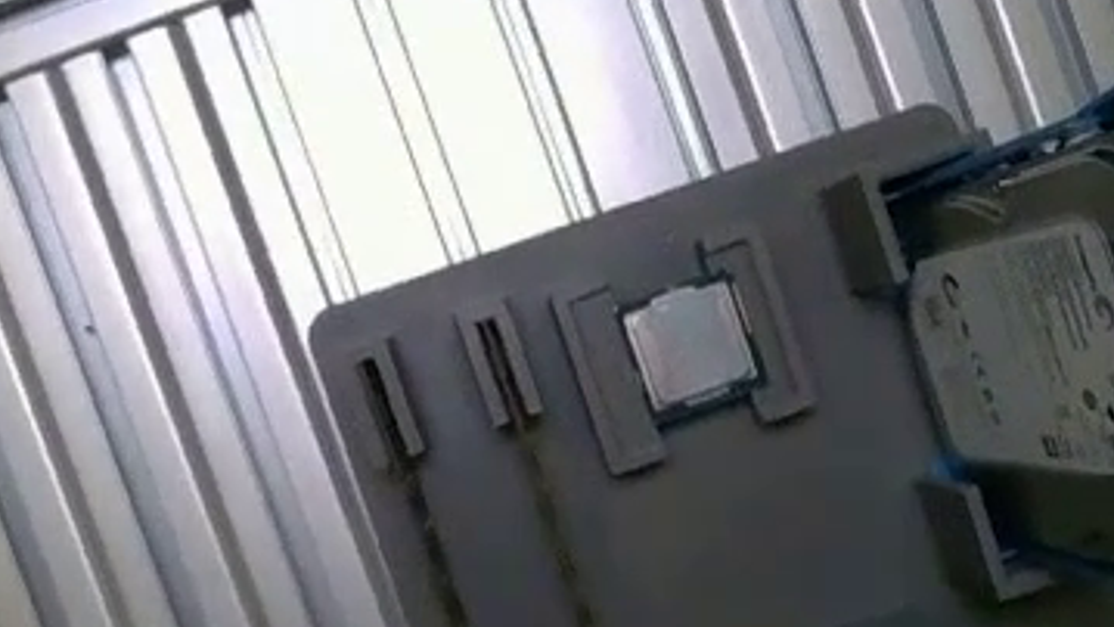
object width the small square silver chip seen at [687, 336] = 3.3 centimetres
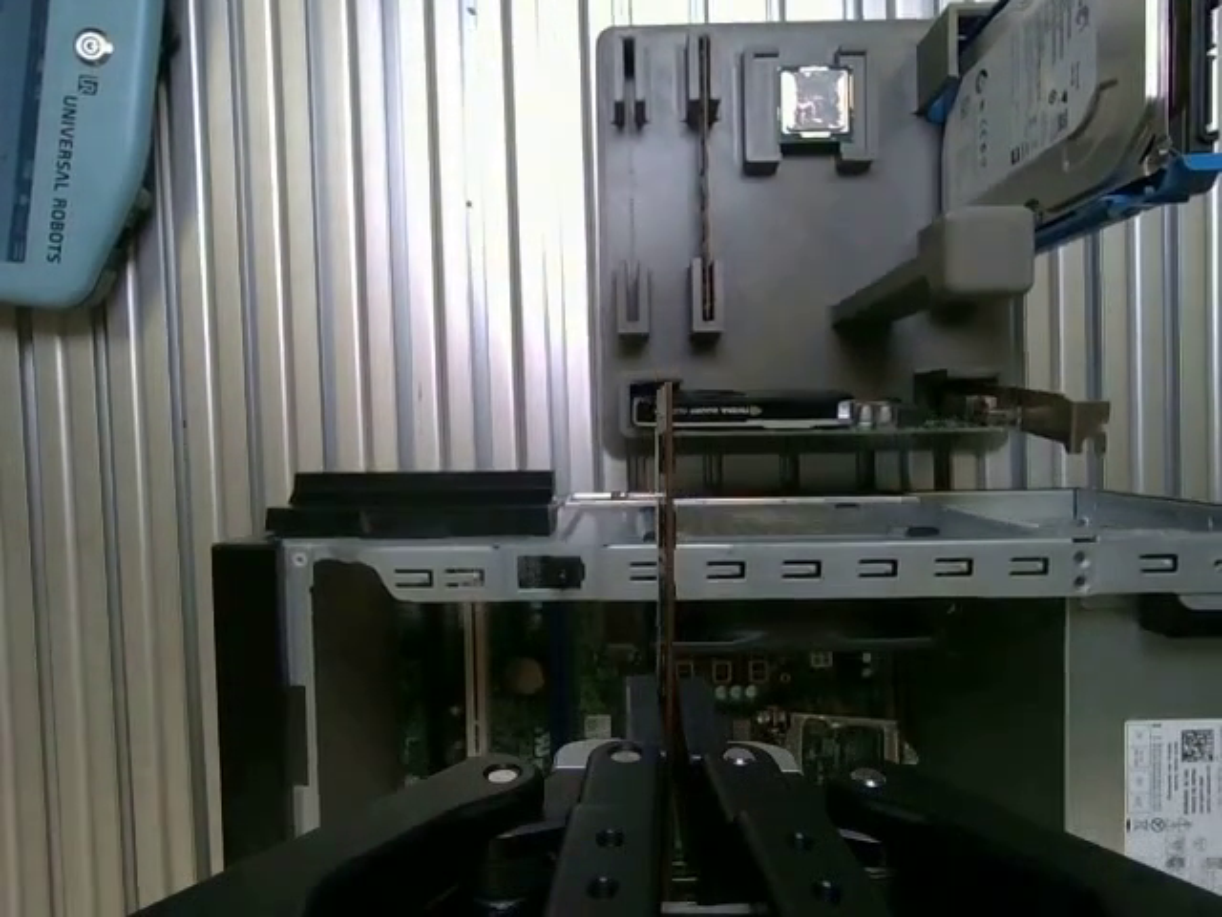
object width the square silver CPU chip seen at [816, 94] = 3.4 centimetres
